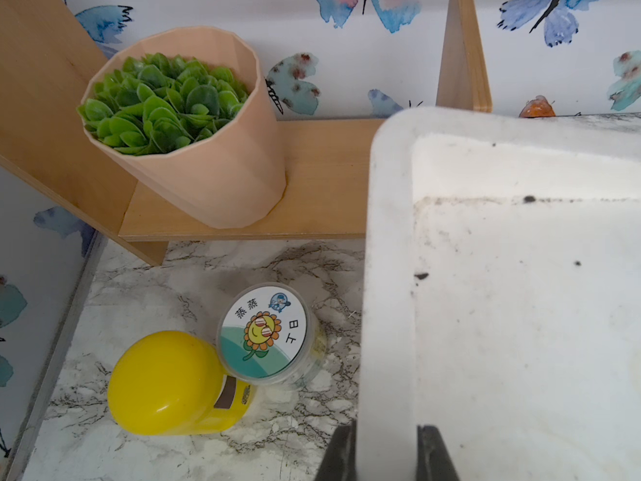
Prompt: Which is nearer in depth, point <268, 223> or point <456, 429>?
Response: point <456, 429>

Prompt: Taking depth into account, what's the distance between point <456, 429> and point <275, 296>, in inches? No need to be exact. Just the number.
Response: 9

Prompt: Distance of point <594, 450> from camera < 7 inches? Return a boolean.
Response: true

